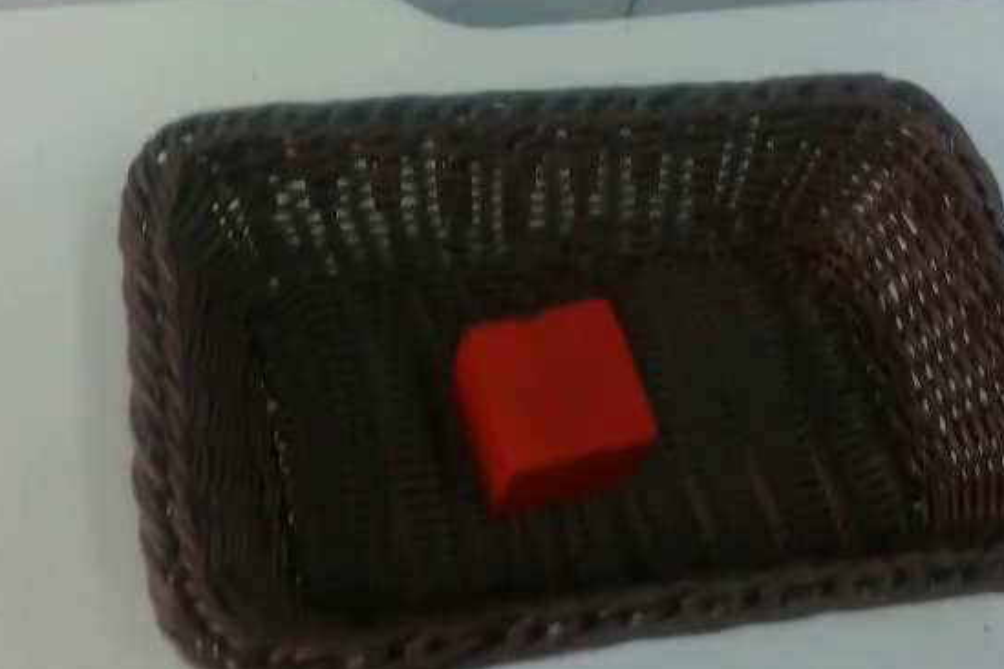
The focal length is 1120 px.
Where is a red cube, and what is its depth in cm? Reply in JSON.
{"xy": [555, 404], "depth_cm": 33.8}
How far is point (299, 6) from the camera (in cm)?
47.8
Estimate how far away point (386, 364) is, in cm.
39.6
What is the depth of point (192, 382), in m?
0.332
